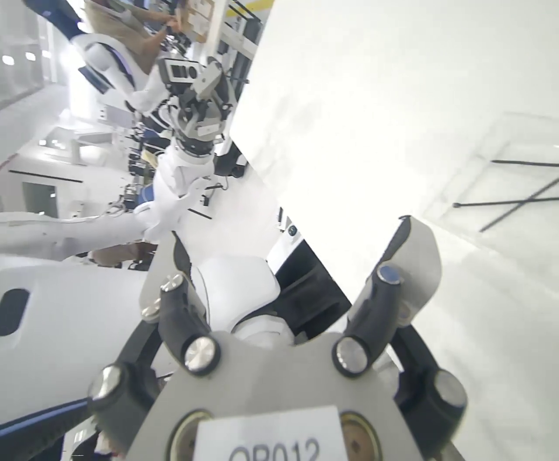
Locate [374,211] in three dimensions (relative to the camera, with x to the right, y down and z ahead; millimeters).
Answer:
(106, -5, 255)

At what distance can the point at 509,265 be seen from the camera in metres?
0.16

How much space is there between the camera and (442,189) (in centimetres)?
19.8

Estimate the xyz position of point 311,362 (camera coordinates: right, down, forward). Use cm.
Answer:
(0.6, 4.7, 6.2)

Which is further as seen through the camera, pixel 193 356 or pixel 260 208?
pixel 260 208

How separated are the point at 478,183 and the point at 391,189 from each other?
79 millimetres

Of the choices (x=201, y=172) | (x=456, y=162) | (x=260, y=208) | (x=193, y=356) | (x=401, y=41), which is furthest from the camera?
(x=260, y=208)

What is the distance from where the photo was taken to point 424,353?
6.8 centimetres

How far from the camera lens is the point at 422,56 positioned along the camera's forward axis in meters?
0.23

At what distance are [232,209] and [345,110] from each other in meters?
2.29

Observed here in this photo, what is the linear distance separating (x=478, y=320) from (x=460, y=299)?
1.8 centimetres

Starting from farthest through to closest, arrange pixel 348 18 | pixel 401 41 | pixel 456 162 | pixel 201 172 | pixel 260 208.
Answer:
pixel 260 208, pixel 201 172, pixel 348 18, pixel 401 41, pixel 456 162

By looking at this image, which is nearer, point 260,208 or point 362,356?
point 362,356

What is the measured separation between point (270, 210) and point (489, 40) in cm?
171.2

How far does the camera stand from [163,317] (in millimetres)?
72

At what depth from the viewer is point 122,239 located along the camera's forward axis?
1.820 ft

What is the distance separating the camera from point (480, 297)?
16.6cm

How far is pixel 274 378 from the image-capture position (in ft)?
0.20

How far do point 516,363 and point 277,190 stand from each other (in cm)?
40.6

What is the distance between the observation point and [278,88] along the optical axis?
1.582 feet

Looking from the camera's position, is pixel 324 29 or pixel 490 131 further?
pixel 324 29

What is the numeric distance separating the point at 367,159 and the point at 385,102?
7.8 cm

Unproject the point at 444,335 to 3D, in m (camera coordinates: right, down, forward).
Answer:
(0.139, 0.111, 0.180)
